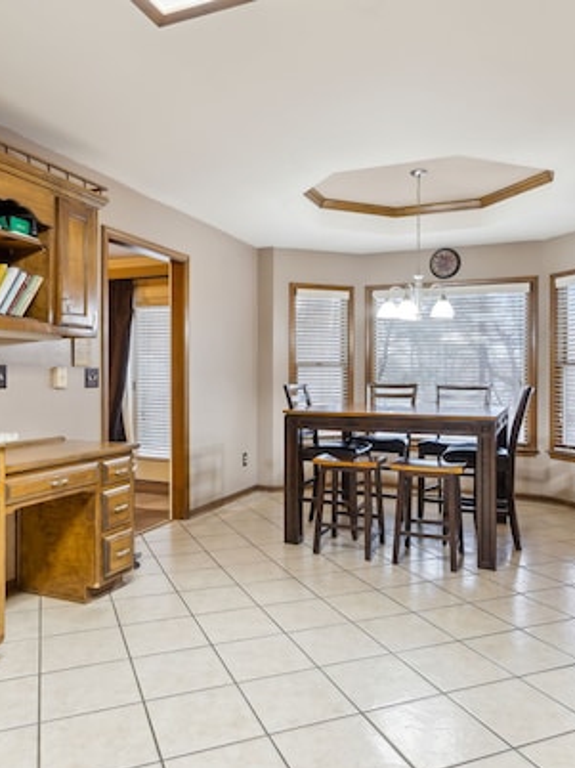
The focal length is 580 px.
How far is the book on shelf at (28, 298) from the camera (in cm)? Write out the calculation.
Edge pixels: (40, 275), (14, 316)
True span ≈ 24.3 cm
Span in the image = √((40 - 14)² + (316 - 275)²) = 49 px
Depth = focal length × true span / span in the image = 580 × 24.3 / 49 = 287.6 cm
